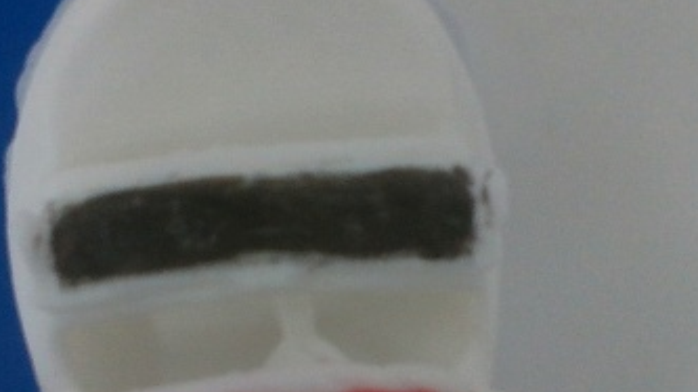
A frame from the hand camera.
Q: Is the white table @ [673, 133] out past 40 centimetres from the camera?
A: Nope.
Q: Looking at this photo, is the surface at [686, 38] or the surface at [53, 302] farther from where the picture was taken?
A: The surface at [686, 38].
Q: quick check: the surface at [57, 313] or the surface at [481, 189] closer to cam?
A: The surface at [57, 313].
